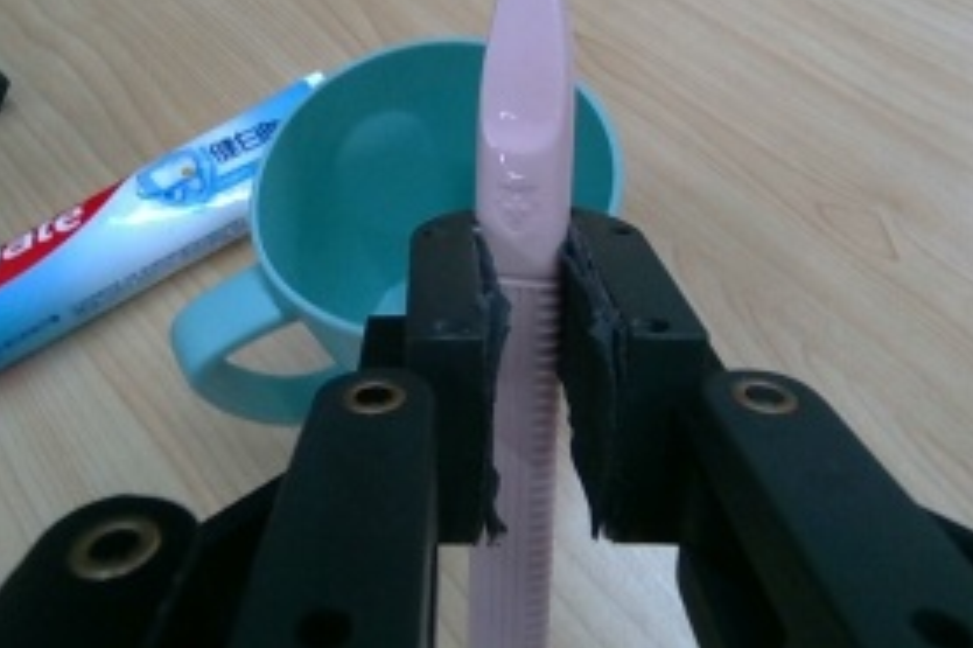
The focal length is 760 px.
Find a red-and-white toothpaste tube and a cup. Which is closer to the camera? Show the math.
Red-and-white toothpaste tube: at (162, 218), depth ≈ 27.6 cm
Cup: at (369, 159), depth ≈ 22.3 cm
Depths: 22.3 < 27.6
Closer: cup
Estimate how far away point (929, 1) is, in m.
0.324
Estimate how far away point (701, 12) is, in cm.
33.4
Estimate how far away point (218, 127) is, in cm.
30.2
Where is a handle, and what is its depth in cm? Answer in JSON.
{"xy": [236, 313], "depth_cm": 17.4}
